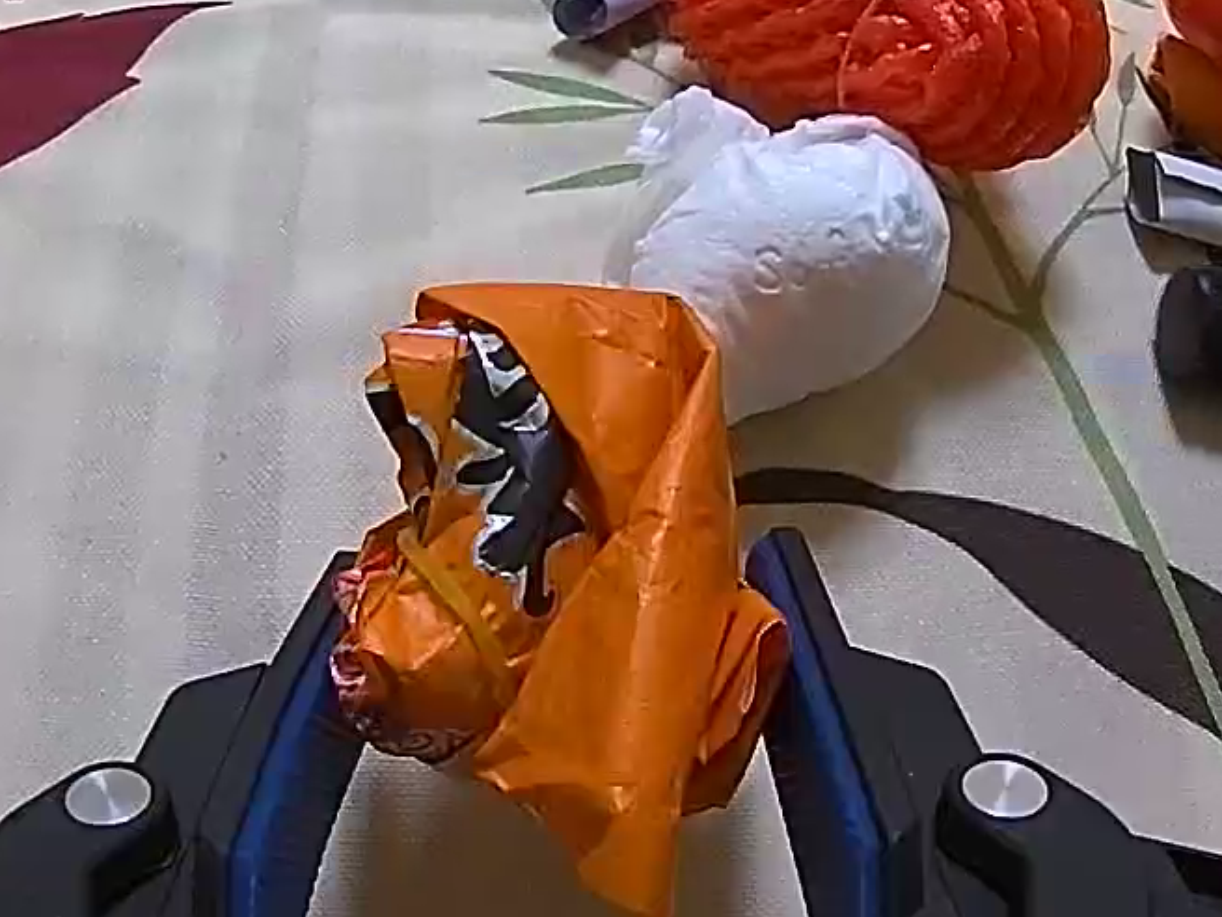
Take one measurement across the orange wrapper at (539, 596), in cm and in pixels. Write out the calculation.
True size ~ 3.9 cm
Edges: (351, 573), (784, 627)
Apparent size = sqrt((784 - 351)**2 + (627 - 573)**2) = 436 px
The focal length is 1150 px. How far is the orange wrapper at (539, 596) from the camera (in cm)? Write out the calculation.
Distance from the camera = focal length * true size / apparent size = 1150 * 3.9 / 436 = 10.3 cm
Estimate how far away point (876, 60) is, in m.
0.166
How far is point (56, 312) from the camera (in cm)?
17.5
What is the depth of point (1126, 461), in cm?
16.3
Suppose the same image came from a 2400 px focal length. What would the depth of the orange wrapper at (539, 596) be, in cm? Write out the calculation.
Distance from the camera = focal length * true size / apparent size = 2400 * 3.9 / 436 = 21.5 cm
